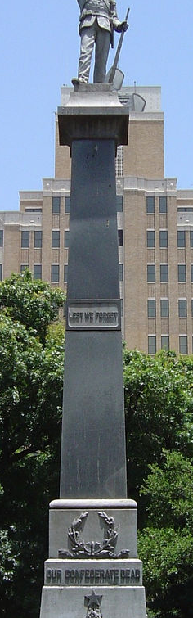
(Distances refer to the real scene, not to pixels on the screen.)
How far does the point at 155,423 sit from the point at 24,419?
3291 mm

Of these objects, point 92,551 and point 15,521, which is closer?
point 92,551

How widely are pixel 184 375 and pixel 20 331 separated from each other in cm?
611

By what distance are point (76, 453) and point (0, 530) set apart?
11750 millimetres

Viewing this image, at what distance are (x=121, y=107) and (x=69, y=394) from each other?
412 cm

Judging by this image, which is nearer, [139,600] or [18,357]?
[139,600]

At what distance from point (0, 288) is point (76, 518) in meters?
16.9

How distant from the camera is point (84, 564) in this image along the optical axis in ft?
37.2

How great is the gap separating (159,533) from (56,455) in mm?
3202

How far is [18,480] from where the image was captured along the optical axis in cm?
2444

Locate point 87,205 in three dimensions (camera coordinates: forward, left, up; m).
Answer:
(13.21, 0.13, 1.40)

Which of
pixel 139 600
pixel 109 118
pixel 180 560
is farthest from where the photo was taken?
pixel 180 560

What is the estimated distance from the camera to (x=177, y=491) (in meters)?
23.6

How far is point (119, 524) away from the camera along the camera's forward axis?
1158 cm

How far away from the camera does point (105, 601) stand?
11.1m

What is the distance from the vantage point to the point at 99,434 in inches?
474

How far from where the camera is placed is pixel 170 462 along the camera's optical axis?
77.3ft

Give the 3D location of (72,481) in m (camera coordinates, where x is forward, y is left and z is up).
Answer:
(11.88, 0.30, -2.14)

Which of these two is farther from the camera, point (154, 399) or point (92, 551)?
point (154, 399)

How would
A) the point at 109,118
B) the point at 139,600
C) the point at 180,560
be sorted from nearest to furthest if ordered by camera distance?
the point at 139,600
the point at 109,118
the point at 180,560

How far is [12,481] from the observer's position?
80.1 ft

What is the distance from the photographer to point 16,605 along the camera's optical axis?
23.1 m

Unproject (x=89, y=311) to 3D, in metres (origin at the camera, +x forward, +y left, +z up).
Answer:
(12.65, 0.09, -0.03)
